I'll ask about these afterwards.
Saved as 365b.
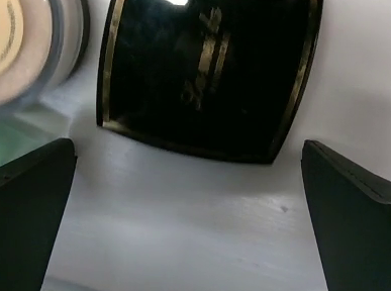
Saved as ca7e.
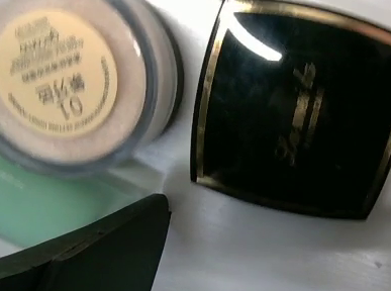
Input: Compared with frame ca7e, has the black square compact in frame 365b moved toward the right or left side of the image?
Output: left
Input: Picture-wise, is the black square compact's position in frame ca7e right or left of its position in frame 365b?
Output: right
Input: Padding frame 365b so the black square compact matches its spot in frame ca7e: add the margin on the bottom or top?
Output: top
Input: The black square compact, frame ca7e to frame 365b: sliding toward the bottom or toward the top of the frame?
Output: toward the top
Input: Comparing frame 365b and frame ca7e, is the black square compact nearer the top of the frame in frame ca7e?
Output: no
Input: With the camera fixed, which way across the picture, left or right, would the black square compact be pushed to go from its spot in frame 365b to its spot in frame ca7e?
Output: right
